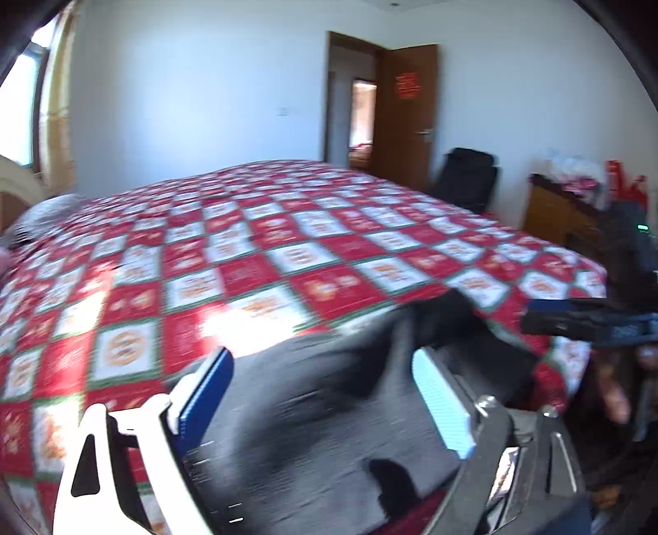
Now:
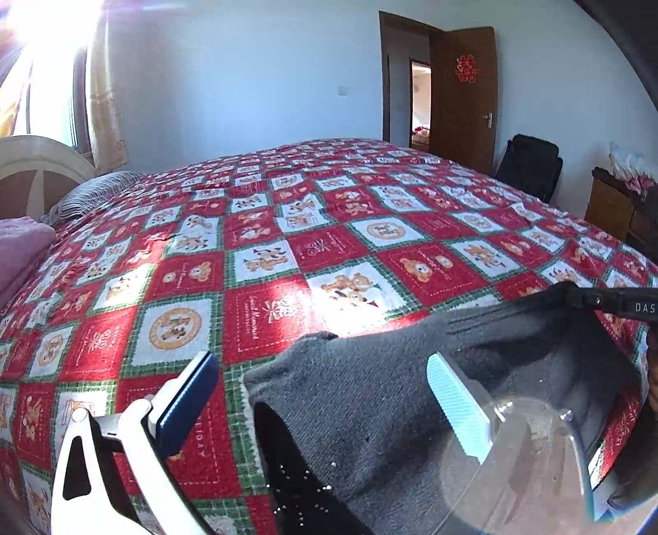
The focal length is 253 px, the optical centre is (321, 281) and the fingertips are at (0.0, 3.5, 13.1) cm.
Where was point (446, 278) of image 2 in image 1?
[347, 295]
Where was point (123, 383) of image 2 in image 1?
[89, 395]
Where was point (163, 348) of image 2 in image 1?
[117, 364]
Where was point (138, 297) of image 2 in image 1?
[93, 323]
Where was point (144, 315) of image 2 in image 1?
[99, 338]
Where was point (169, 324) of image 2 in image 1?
[120, 345]
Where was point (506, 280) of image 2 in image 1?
[407, 292]
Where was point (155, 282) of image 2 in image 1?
[106, 309]
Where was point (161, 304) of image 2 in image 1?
[112, 328]
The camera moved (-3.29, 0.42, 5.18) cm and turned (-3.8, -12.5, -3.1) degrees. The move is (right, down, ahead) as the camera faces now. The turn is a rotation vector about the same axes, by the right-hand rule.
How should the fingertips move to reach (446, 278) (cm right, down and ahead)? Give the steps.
Same point in image 1: (347, 295)
Lens distortion: too large to triangulate
Depth ≈ 24.0 cm
Right of the camera ≈ 12.9 cm
Down from the camera ≈ -0.3 cm
Offset = (right, down, depth) − fingertips = (12.9, -0.3, 24.0) − (0.0, 3.5, 13.1) = (12.9, -3.8, 10.9) cm
Is that point where the fingertips would close? no
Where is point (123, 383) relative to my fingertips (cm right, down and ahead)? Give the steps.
Same point in image 1: (89, 395)
Lens distortion: too large to triangulate
Depth ≈ 14.3 cm
Right of the camera ≈ -15.8 cm
Down from the camera ≈ 8.2 cm
Offset = (right, down, depth) − fingertips = (-15.8, 8.2, 14.3) − (0.0, 3.5, 13.1) = (-15.8, 4.7, 1.2) cm
Is that point where the fingertips would close? no
